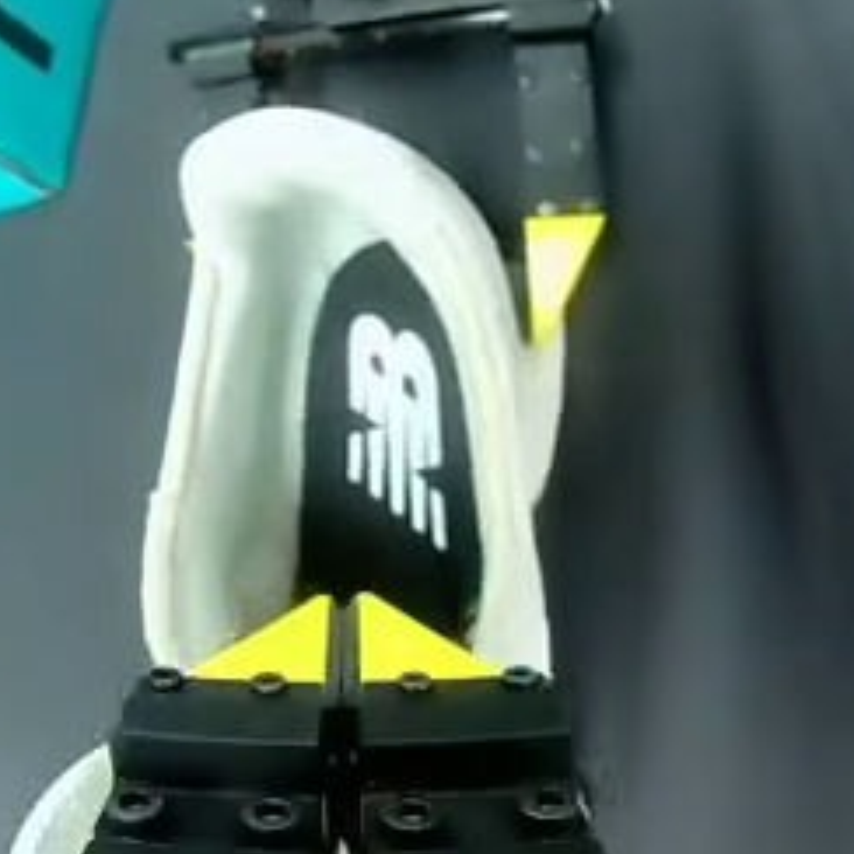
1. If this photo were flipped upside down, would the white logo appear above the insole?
no
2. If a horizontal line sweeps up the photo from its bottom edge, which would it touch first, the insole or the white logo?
the insole
